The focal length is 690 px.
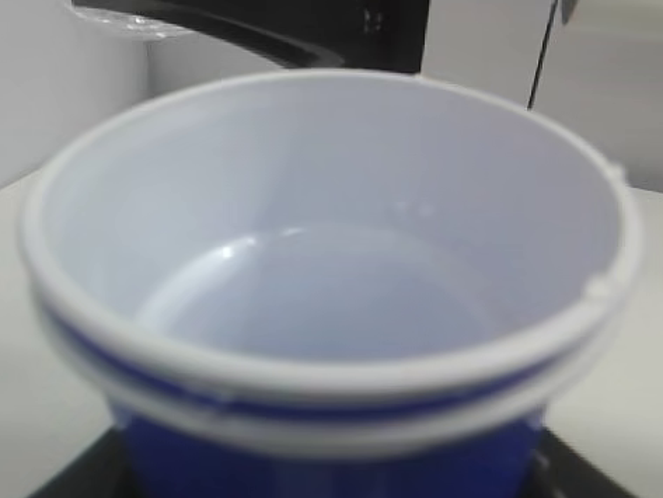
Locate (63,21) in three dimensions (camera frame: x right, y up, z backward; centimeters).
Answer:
(-20.8, 17.6, -53.2)

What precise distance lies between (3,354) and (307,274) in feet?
0.95

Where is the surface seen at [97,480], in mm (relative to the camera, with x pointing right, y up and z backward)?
(-29, -28, -84)

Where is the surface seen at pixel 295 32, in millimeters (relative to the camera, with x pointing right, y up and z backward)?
(-10, 58, -184)

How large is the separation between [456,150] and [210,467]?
62 millimetres

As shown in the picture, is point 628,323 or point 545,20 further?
point 545,20

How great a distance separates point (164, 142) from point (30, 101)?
47.0 centimetres

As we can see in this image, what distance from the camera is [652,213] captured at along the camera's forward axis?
1.871ft

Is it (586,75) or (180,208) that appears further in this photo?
(586,75)

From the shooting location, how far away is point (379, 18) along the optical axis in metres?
0.18

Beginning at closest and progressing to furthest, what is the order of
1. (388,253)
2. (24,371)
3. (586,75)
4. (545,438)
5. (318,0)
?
1. (545,438)
2. (388,253)
3. (318,0)
4. (24,371)
5. (586,75)

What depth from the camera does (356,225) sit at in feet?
0.39

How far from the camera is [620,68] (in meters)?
0.58

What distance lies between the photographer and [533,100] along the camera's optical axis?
2.011ft

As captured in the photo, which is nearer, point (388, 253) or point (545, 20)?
point (388, 253)

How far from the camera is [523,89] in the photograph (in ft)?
2.00

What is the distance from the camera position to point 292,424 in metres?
0.06

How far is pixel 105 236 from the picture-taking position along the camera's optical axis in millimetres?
95

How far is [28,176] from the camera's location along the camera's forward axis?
53.1cm

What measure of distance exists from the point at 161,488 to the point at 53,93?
0.53 meters

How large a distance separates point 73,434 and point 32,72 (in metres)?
0.31

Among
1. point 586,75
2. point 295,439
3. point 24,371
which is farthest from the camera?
point 586,75

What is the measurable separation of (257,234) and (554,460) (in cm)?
5.7
